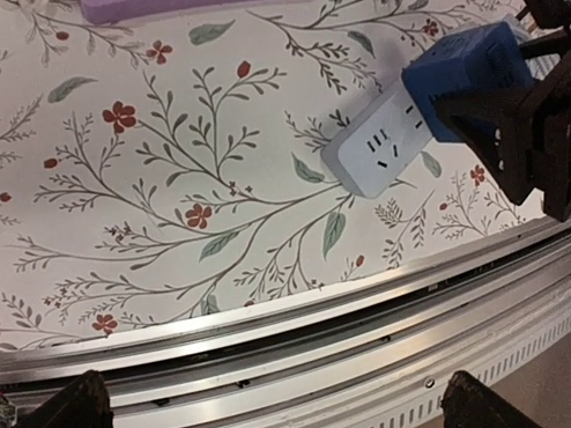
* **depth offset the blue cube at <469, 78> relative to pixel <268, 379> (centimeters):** -7.7
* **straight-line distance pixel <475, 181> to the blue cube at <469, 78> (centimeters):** 14.3
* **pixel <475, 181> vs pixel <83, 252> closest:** pixel <83, 252>
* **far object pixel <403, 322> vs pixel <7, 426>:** pixel <403, 322>
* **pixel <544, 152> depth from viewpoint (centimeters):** 15.4
